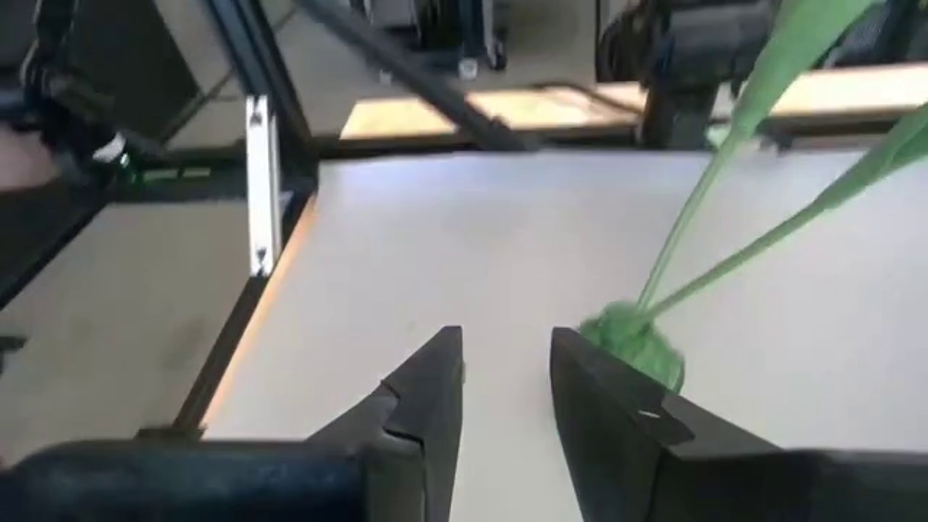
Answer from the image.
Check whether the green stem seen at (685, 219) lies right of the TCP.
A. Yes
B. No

A

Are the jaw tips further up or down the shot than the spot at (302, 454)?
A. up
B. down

A

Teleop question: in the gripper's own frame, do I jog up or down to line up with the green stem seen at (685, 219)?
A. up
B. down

B

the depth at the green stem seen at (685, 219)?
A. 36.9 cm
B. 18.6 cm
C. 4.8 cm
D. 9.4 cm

A

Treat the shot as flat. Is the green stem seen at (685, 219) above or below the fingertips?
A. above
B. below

A

